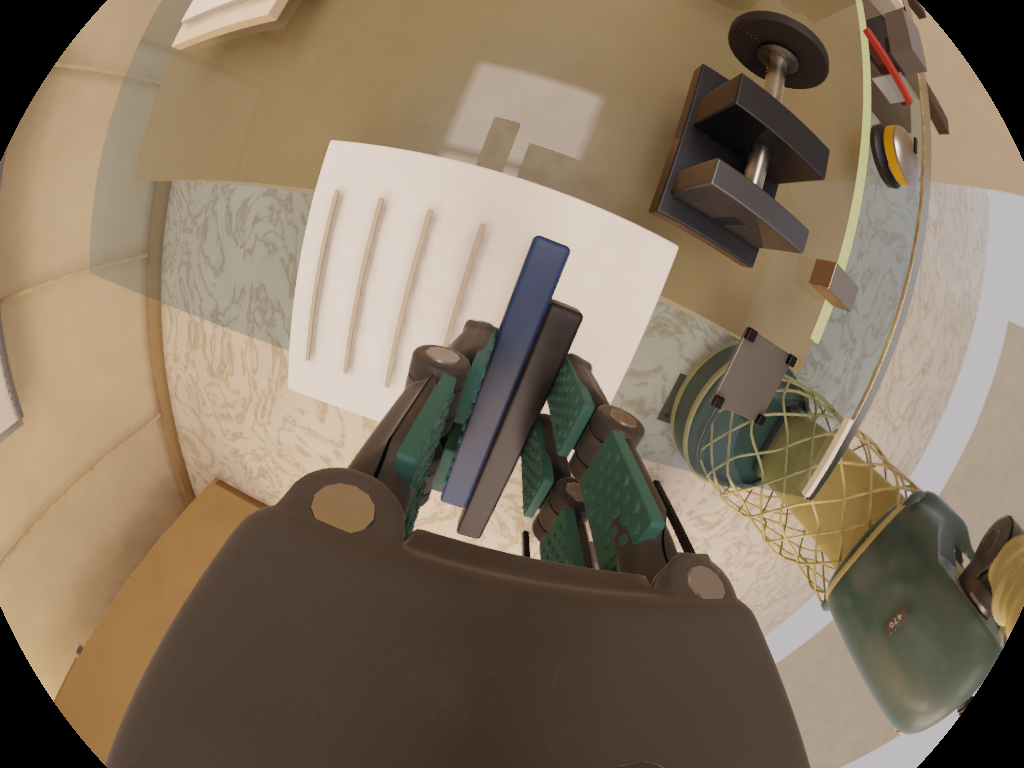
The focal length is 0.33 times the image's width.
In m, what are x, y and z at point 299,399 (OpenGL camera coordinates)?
(-0.859, -0.063, -1.173)

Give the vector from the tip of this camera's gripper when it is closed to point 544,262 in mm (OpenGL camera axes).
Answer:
(13, 53, 17)

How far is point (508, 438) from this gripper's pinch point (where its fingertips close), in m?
0.018

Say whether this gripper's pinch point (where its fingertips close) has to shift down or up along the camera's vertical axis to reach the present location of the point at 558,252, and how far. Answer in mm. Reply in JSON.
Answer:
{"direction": "up", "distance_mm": 56}

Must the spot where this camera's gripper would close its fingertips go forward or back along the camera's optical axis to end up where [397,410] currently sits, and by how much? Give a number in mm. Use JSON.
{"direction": "back", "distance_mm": 62}

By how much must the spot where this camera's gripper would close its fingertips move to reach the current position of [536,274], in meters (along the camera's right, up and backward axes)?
(0.010, 0.049, 0.015)

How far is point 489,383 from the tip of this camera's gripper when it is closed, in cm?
1.3

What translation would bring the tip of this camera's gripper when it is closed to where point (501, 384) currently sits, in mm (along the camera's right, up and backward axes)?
(-3, 10, -2)

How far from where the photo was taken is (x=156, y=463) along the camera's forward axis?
1132mm

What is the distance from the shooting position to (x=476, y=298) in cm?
23.5

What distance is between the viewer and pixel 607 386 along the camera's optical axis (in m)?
0.262

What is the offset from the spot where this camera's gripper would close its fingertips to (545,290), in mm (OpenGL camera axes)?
(13, 44, 13)

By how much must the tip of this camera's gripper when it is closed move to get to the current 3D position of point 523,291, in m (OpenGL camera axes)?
(0.005, 0.043, 0.013)

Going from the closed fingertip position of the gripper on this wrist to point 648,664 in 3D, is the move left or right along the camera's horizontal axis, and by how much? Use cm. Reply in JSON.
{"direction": "right", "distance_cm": 1.7}

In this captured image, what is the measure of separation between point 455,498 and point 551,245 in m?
0.122

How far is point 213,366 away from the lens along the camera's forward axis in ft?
3.654

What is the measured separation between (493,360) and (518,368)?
0.033 ft

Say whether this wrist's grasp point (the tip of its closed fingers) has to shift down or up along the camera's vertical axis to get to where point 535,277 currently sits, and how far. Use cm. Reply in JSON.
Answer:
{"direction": "up", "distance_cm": 4.8}

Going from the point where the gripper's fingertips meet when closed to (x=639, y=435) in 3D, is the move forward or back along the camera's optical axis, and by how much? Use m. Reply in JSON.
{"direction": "back", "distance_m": 0.041}
